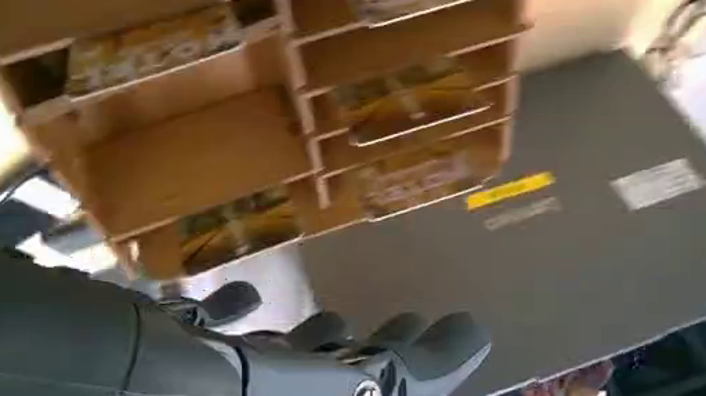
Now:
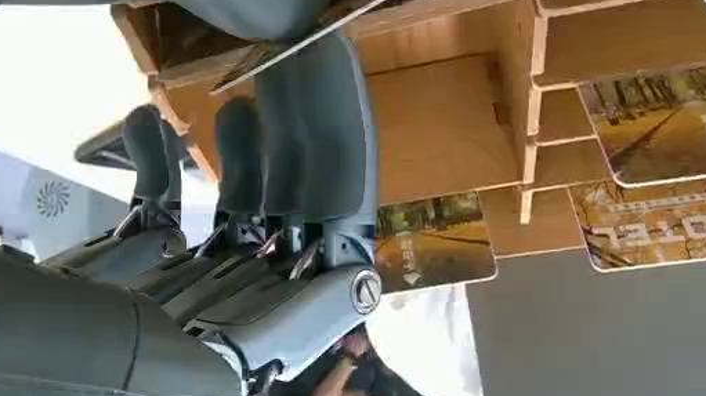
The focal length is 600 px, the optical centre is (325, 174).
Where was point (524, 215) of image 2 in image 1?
[322, 198]
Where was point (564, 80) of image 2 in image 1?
[319, 87]
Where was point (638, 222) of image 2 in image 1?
[396, 185]
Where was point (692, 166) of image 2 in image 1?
[398, 127]
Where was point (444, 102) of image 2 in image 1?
[250, 124]
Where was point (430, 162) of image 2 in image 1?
[246, 168]
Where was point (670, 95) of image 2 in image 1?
[385, 88]
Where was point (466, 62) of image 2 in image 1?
[263, 93]
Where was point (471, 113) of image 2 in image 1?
[272, 129]
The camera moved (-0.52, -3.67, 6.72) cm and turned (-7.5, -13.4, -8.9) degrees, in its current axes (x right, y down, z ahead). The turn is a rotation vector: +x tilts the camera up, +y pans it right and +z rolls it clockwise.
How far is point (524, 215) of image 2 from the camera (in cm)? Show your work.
Match in image 1: (322, 198)
Lens distortion: small
Corrected for the turn = (322, 198) rotated by (7.5, 13.4, 8.9) degrees = (467, 129)
Shift in y = 129 - 215 = -86 px
Pixels from centre = 129 - 174 = -45 px
Depth = (focal length * move down - pixels from centre * move ahead) / shift = (600 * (-3.67) - (-45) * 6.72) / (-86) = (-2202 - (-302.4)) / (-86) = -1899.6 / (-86) = 22.1 cm
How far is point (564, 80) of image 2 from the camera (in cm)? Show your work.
Match in image 1: (319, 87)
Lens distortion: small
Corrected for the turn = (319, 87) rotated by (7.5, 13.4, 8.9) degrees = (484, 12)
Shift in x = 484 - 564 = -80 px
Pixels from centre = 484 - 325 = 159 px
Depth = (focal length * move right - pixels from centre * move ahead) / shift = (600 * (-0.52) - 159 * 6.72) / (-80) = (-312 - 1068.48) / (-80) = -1380.48 / (-80) = 17.3 cm
